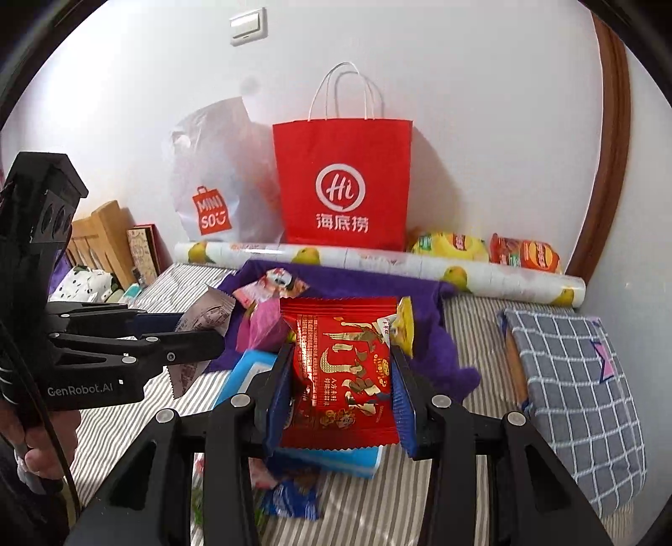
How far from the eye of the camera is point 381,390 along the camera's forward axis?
0.315 ft

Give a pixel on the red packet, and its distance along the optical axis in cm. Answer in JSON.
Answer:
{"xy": [342, 370], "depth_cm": 9.8}

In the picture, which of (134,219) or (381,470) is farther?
(134,219)

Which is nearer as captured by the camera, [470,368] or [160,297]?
[470,368]

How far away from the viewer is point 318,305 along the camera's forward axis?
0.377ft

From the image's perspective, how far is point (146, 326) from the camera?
0.451 ft

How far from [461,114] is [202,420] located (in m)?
0.55

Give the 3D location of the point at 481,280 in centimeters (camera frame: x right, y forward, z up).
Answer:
(22.9, 38.2, 0.9)

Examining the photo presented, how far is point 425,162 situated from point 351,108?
0.588ft

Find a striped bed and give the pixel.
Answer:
(481, 500)

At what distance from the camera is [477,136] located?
385 mm

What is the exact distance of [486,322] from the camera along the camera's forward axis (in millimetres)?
364

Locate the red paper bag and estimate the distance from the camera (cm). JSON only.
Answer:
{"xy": [342, 189], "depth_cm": 40.7}

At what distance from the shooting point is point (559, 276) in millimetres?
358

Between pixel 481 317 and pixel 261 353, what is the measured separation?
1.098ft

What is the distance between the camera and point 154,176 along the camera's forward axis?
58.1cm

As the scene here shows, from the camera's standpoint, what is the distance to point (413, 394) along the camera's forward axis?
7.9 centimetres

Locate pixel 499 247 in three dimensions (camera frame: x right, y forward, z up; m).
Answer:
(0.326, 0.460, 0.079)

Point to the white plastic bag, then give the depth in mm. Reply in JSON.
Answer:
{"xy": [210, 181], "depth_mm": 408}

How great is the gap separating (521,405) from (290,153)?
0.50 m

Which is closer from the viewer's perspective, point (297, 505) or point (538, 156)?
point (297, 505)
